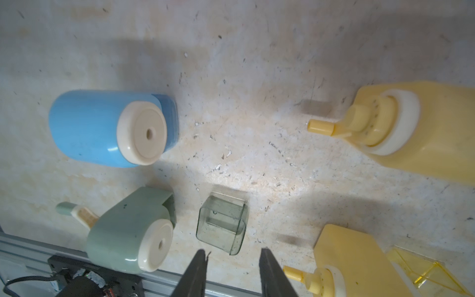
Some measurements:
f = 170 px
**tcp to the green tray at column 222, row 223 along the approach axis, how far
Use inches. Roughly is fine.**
4 in

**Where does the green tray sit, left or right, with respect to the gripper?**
left

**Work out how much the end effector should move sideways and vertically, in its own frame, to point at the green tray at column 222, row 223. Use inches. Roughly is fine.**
1 in to the left, 3 in down

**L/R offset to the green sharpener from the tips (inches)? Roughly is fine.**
4 in to the left

